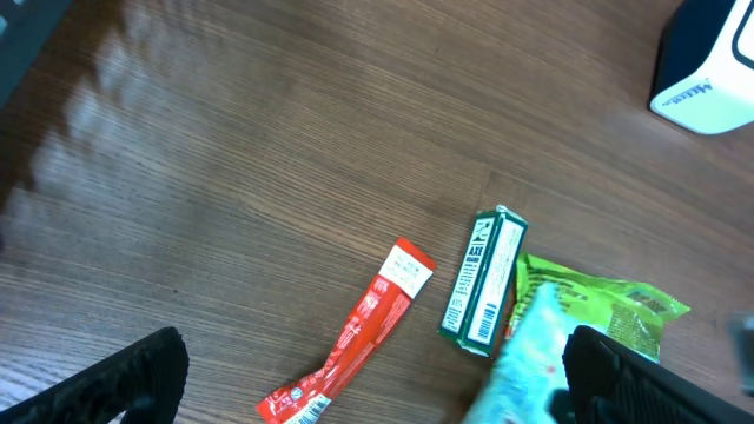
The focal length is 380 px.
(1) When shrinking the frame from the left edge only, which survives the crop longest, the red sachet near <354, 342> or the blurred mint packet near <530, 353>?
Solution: the blurred mint packet
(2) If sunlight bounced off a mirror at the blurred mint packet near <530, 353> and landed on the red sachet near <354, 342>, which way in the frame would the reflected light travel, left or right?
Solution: left
